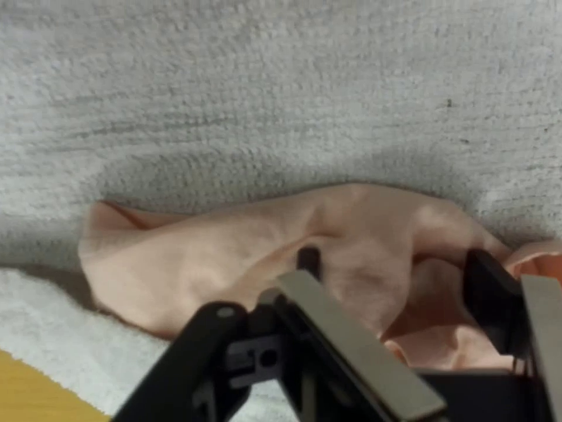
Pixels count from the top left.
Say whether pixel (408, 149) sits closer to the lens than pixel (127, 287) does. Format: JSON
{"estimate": true}
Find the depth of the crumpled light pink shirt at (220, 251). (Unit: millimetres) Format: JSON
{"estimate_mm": 170}
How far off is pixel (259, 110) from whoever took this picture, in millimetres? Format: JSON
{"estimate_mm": 159}
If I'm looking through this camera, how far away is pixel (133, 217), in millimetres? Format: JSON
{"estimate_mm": 185}
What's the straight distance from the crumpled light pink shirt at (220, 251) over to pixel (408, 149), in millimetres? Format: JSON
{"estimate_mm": 82}
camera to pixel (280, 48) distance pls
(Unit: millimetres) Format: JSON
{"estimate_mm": 147}
